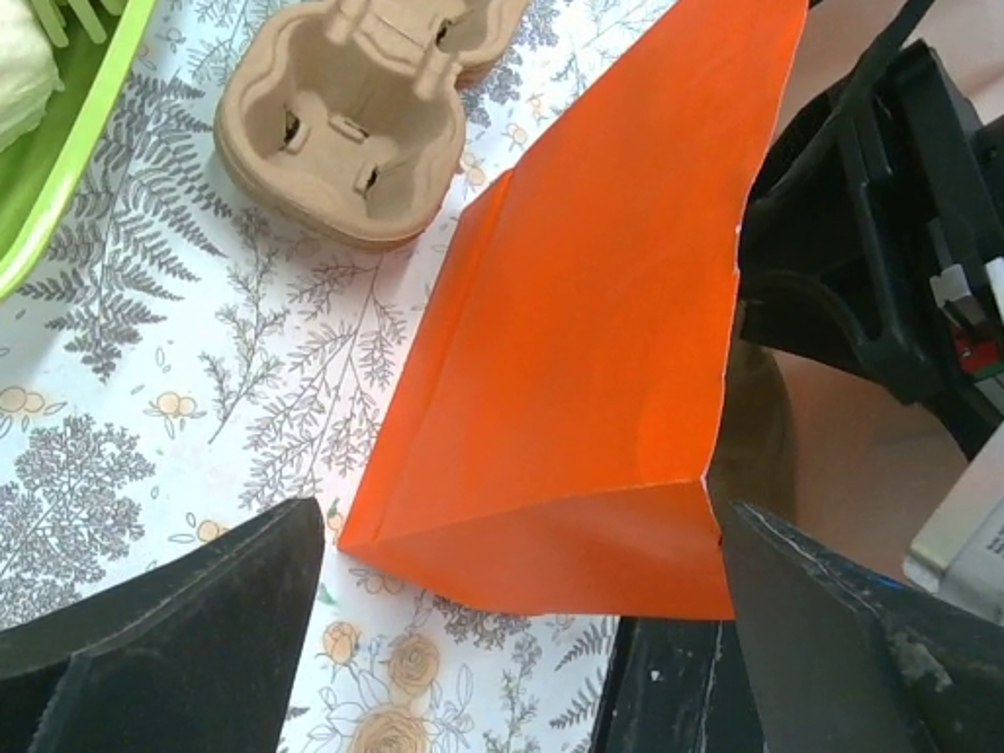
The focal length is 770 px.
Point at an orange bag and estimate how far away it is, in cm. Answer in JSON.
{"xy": [533, 484], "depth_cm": 21.7}
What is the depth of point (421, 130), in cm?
39.0
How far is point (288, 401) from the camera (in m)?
0.376
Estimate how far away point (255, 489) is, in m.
0.360
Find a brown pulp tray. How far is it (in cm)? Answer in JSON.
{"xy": [341, 118], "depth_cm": 39.1}
